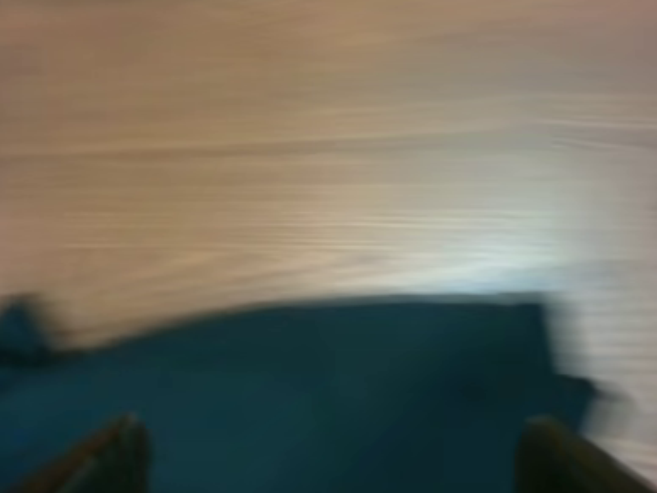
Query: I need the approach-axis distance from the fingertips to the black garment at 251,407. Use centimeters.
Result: 25.3
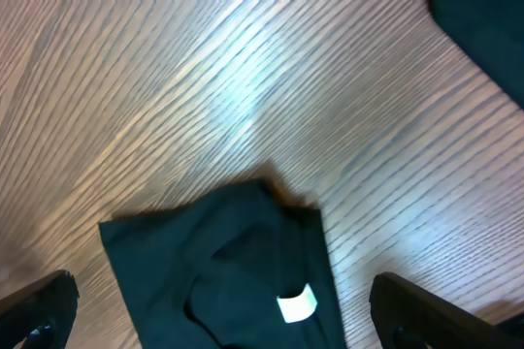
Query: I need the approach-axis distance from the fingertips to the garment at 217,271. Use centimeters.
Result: 16.2
